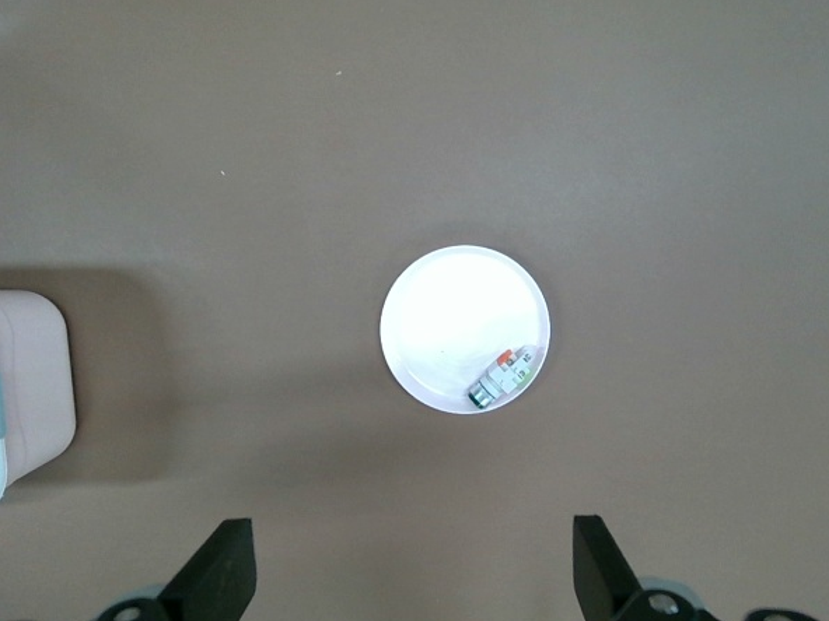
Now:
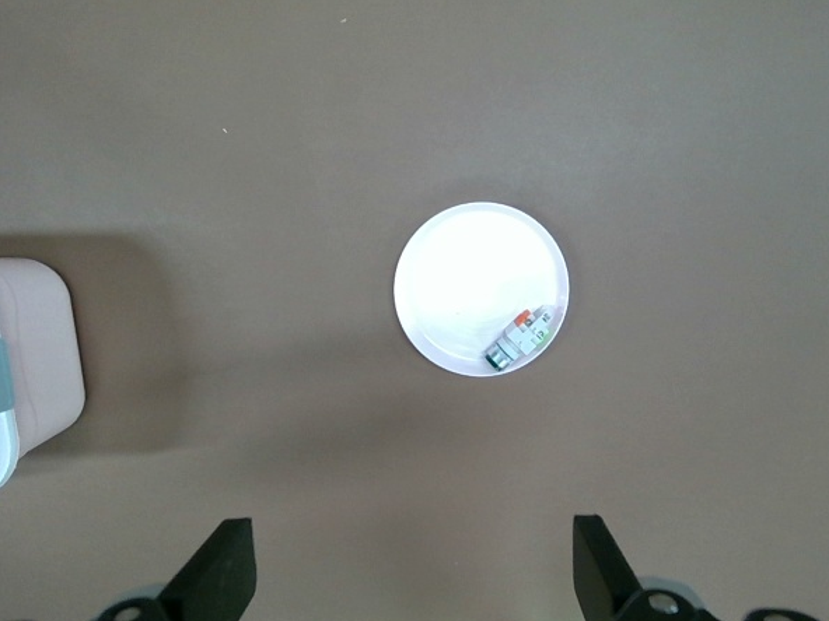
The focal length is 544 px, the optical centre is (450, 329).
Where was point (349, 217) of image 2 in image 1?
[339, 257]
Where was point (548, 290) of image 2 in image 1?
[530, 330]
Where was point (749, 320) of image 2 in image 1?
[726, 363]
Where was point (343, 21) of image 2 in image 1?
[338, 73]
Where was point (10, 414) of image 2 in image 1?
[3, 442]
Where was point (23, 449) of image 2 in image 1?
[11, 477]
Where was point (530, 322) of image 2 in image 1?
[511, 362]
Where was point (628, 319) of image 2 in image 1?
[607, 360]
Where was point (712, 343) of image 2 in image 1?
[689, 384]
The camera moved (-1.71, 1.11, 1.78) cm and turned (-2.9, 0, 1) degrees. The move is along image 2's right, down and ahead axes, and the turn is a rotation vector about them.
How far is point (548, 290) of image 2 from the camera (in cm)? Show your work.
Same point in image 1: (530, 330)
Lens distortion: small
Corrected for the turn = (530, 330) rotated by (2.9, 0, -1) degrees = (530, 301)
Parallax in x = 530 - 548 = -18 px
Pixels from centre = 530 - 450 = 80 px
Depth = (focal length * move right - pixels from centre * move ahead) / parallax = (544 * (-1.71) - 80 * 1.78) / (-18) = (-930.24 - 142.4) / (-18) = -1072.64 / (-18) = 59.6 cm
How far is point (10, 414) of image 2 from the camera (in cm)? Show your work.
Same point in image 1: (3, 442)
Lens distortion: small
Corrected for the turn = (3, 442) rotated by (2.9, 0, -1) degrees = (9, 421)
Parallax in y = 421 - 414 = 7 px, too small to triangulate
Estimated depth ≈ 47.8 cm
